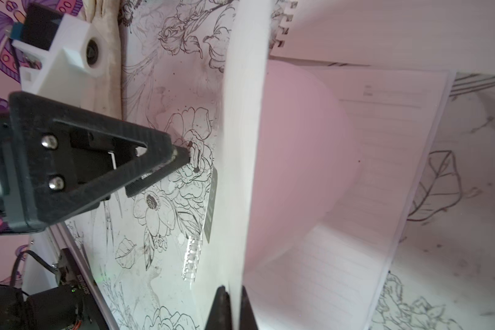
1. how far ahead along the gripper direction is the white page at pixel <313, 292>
41 mm.
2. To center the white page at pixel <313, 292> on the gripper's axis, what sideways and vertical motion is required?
Right 61 mm and down 50 mm.
